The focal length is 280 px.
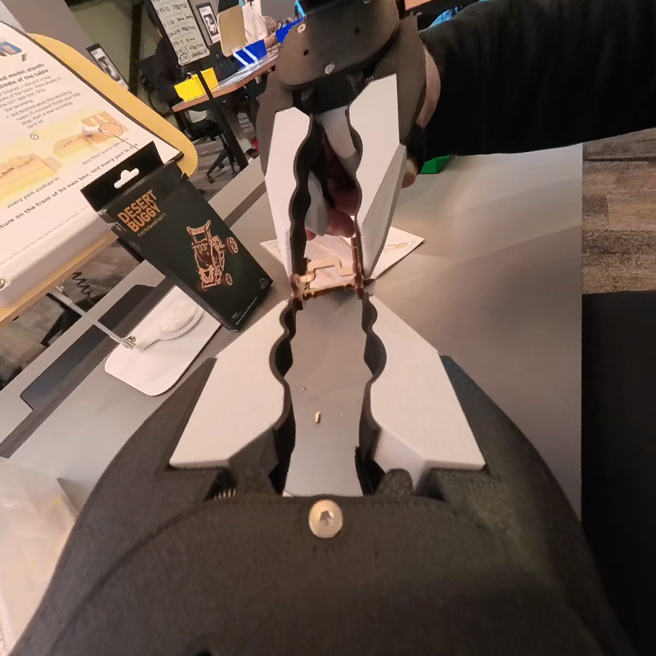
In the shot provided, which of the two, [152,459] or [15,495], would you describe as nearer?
[152,459]

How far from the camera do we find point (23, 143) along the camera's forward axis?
282mm

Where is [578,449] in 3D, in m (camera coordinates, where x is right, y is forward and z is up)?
(0.171, 0.188, -0.083)

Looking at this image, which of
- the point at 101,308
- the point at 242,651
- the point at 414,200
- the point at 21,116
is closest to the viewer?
the point at 242,651

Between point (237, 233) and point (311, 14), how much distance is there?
0.427 metres

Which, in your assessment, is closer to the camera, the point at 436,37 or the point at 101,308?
the point at 436,37

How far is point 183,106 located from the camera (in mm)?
2197

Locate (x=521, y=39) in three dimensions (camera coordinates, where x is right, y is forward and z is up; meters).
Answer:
(0.139, 0.198, 0.207)

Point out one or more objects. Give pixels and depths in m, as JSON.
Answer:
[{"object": "small wooden model assembly", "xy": [328, 288], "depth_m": 0.138}, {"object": "black product box", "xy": [177, 248], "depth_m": 0.304}, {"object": "grey table", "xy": [479, 337], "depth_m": 0.260}, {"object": "instruction board", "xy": [71, 142], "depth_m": 0.301}, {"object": "leaflet", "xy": [401, 245], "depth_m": 0.373}]

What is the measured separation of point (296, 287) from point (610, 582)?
0.233m

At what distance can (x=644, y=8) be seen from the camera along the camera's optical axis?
0.185m

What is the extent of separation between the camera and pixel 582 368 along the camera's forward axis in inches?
8.72

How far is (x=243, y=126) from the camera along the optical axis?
9.544 ft

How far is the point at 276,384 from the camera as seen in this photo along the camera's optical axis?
8.2cm

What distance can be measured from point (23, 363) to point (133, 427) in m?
2.442

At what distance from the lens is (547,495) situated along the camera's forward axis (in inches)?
2.20

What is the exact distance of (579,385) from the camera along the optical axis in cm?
21.1

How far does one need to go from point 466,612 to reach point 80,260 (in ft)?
1.231
